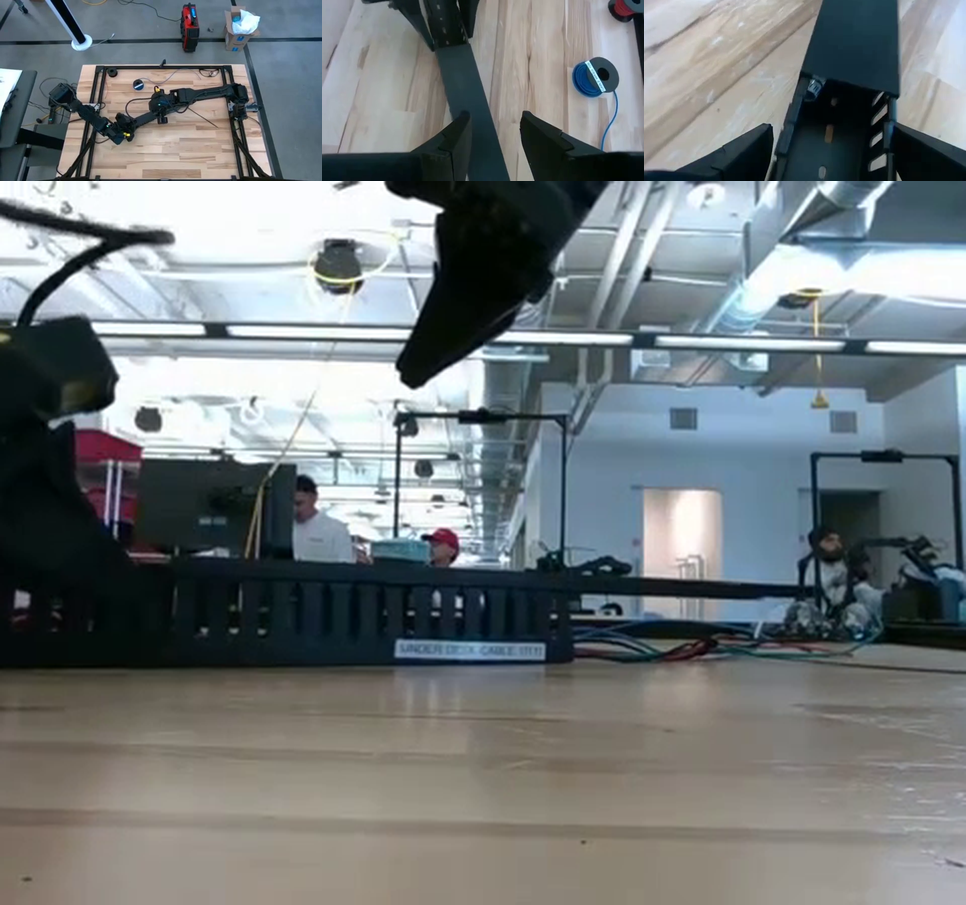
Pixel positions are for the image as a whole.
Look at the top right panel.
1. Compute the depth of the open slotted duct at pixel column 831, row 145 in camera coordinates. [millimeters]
110 millimeters.
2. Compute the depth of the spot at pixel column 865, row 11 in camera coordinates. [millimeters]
119 millimeters.
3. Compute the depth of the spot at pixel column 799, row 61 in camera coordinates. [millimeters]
161 millimeters.
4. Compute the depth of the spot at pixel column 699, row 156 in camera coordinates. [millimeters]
118 millimeters.
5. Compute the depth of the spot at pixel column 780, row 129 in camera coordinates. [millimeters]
130 millimeters.
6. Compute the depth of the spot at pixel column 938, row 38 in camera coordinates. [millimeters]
197 millimeters.
